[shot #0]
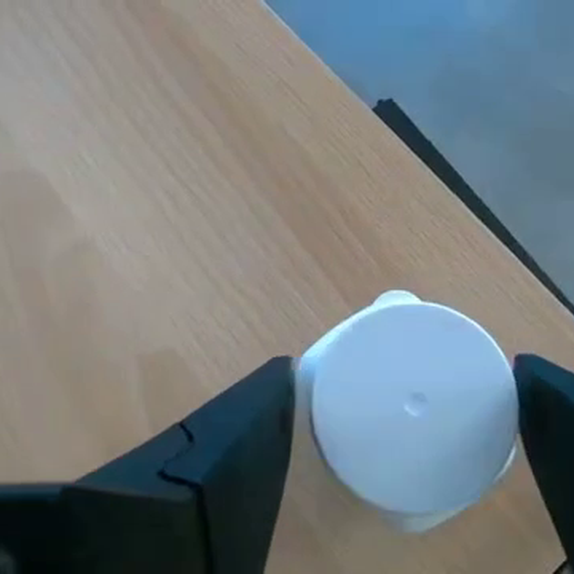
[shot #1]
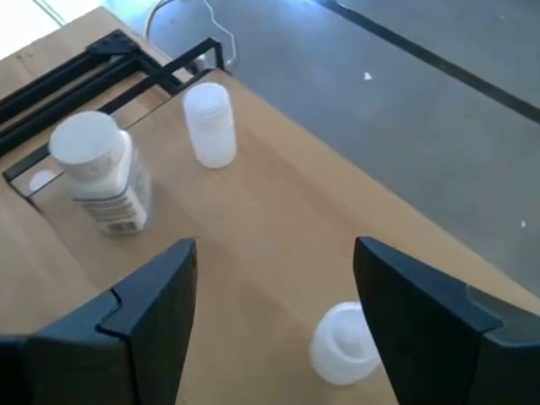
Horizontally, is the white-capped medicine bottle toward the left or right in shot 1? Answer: left
